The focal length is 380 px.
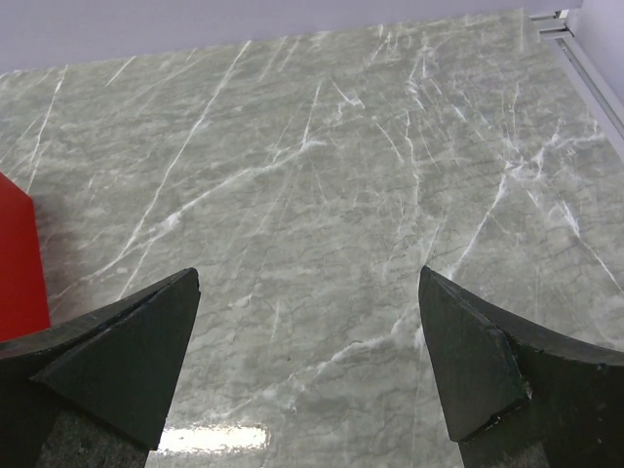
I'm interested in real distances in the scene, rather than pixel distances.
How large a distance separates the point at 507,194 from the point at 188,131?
0.984ft

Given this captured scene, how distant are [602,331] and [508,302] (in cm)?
5.4

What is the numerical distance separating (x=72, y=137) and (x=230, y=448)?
0.36 metres

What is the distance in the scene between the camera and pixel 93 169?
36.8cm

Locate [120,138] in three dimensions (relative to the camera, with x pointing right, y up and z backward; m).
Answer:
(-0.204, 0.096, -0.390)

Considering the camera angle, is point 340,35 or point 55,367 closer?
point 55,367

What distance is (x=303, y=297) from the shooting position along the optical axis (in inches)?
10.49

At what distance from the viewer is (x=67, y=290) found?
293 millimetres

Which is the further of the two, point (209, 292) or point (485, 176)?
point (485, 176)

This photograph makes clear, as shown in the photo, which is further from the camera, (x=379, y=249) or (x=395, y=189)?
(x=395, y=189)

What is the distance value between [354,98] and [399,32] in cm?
12.8

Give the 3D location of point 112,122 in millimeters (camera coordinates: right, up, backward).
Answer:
(-222, 118, -407)

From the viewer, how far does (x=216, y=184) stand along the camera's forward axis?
1.105 feet

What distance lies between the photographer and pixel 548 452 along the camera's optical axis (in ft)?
0.22

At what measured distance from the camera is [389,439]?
8.31 inches

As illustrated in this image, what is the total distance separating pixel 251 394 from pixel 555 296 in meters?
0.20

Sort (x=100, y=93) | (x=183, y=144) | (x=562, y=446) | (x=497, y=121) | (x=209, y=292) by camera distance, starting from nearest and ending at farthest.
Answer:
(x=562, y=446) → (x=209, y=292) → (x=497, y=121) → (x=183, y=144) → (x=100, y=93)

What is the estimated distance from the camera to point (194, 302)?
5.69 inches

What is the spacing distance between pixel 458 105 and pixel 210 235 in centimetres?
25.6

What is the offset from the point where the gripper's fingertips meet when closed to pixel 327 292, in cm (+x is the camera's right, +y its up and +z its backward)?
(1.1, -2.4, -11.7)

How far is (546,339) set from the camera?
80mm

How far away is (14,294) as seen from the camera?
263mm

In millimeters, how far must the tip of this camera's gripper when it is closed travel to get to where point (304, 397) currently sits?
114

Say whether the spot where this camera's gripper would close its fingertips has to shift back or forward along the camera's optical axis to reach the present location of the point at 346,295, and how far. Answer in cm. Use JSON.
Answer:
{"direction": "forward", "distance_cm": 11.4}

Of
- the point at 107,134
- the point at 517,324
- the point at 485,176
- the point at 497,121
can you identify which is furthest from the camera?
the point at 107,134

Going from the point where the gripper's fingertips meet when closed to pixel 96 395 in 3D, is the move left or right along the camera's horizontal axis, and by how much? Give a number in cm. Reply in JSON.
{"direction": "left", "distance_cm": 4.4}

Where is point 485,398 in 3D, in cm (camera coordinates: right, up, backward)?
(3.8, -3.8, -8.8)
